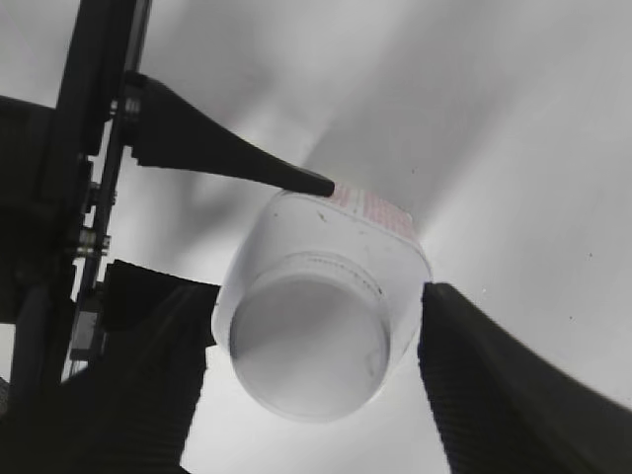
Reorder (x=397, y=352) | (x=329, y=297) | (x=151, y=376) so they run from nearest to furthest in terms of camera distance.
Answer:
(x=151, y=376)
(x=329, y=297)
(x=397, y=352)

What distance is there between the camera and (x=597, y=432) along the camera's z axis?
0.06 meters

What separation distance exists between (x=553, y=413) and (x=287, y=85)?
195 mm

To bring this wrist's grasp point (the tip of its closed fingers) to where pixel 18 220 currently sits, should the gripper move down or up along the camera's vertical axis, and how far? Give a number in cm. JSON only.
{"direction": "up", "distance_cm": 2.5}

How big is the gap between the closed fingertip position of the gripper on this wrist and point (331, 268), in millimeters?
14

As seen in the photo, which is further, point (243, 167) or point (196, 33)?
point (196, 33)

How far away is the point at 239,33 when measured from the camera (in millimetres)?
233

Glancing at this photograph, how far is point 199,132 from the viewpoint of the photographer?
0.15m

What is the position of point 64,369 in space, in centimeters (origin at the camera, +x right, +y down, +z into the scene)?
(-8.5, 5.0, 16.3)

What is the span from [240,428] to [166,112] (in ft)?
0.64

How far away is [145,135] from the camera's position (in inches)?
5.62

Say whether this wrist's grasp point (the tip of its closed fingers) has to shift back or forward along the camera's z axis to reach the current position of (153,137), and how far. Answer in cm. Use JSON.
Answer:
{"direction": "forward", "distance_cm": 2.3}

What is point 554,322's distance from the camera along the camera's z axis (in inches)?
9.36

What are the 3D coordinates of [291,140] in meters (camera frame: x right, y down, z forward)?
(-0.013, -0.039, 0.238)

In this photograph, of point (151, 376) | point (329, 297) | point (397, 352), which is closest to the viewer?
point (151, 376)

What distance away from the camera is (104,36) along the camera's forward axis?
136mm

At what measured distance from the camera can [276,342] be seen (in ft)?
0.39

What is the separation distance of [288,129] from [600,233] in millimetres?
155

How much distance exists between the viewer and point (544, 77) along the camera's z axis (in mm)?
219

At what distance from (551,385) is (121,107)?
0.13 meters

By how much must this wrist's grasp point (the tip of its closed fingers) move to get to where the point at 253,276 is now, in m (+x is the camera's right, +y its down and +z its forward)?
(-0.017, -0.009, 0.014)

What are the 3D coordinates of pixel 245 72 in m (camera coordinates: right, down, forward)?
(-0.035, -0.071, 0.235)

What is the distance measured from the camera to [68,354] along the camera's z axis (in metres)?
0.16

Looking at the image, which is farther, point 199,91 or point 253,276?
point 199,91

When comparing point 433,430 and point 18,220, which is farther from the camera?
point 433,430

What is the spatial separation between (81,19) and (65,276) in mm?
74

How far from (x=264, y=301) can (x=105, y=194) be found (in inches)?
2.43
